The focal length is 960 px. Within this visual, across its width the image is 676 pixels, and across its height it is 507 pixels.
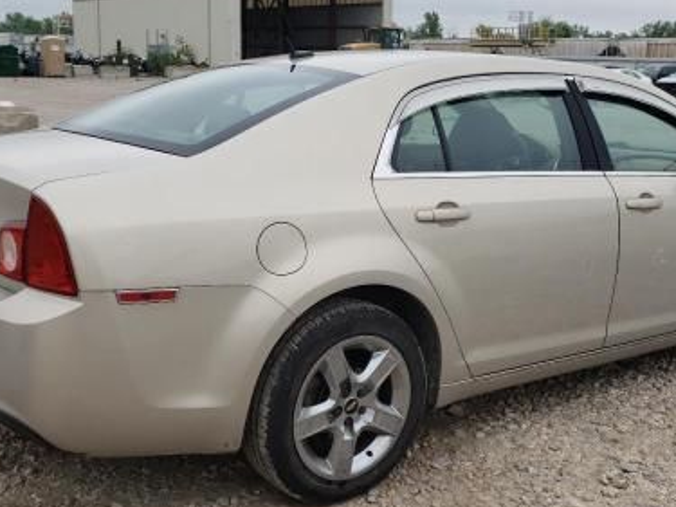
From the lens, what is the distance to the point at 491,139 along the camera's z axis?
3.86 m

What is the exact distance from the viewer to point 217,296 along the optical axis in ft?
9.85

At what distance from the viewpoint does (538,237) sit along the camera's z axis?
12.4ft

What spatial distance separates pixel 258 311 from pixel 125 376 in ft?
1.49

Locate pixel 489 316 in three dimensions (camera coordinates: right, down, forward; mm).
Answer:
(589, 245, 3700)

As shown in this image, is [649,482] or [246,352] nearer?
[246,352]

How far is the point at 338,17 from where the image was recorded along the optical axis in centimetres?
6192

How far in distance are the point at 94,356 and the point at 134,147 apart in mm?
883

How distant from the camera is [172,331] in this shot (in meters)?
2.96

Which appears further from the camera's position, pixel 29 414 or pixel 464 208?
pixel 464 208

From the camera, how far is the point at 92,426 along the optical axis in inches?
118

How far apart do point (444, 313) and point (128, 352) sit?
1.20m

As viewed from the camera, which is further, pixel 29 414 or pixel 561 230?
pixel 561 230

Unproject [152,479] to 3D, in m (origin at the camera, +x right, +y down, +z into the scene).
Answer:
(-0.70, 0.86, 3.65)

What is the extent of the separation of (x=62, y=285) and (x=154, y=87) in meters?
1.78

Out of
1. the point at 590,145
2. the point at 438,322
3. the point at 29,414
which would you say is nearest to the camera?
the point at 29,414

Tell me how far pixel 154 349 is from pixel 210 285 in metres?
0.26

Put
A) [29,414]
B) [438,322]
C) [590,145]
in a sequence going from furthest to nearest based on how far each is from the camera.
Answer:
1. [590,145]
2. [438,322]
3. [29,414]

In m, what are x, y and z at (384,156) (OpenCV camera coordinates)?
(0.17, -0.35, 3.50)

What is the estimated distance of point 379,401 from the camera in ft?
11.4

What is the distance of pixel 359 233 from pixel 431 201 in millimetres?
369

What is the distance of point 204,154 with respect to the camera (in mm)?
3195

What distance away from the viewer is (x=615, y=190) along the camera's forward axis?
162 inches
